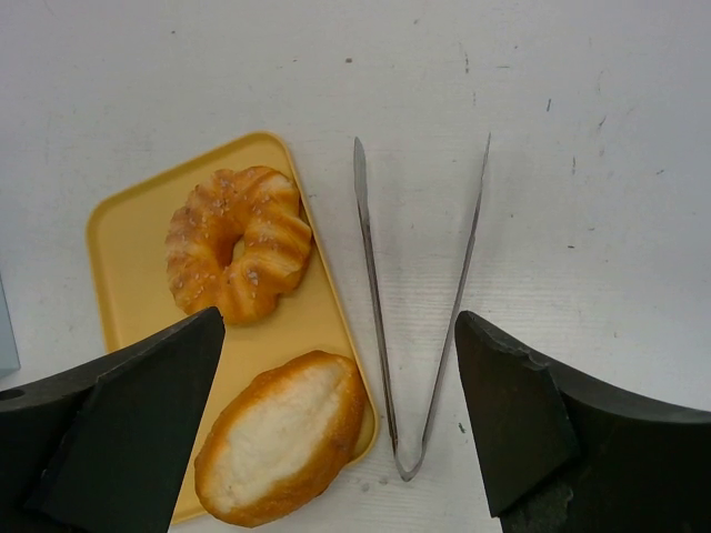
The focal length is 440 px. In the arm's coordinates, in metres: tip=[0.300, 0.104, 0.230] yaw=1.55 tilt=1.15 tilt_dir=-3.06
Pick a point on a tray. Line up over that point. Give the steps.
Tray: at (122, 244)
Spot straight below the gripper: (406, 357)
Gap right in the picture ≈ -0.275 m
Gap up in the picture ≈ 0.107 m
Picture right, in the arm's axes = (cos(yaw), sin(yaw)) = (cos(1.55), sin(1.55)) = (0.021, 1.000)
Picture up, in the arm's axes = (-sin(yaw), cos(yaw)) = (-1.000, 0.021)
Move = gap right × picture right + gap up × picture up = -0.275 × (0.021, 1.000) + 0.107 × (-1.000, 0.021) = (-0.113, -0.273) m
New position = tip + move = (0.300, 0.104) + (-0.113, -0.273) = (0.187, -0.169) m
Length of the move = √((-0.113)² + (-0.273)²) = 0.295 m
Lined up before moving (within 0.02 m)? 0.295 ≥ 0.02, so no
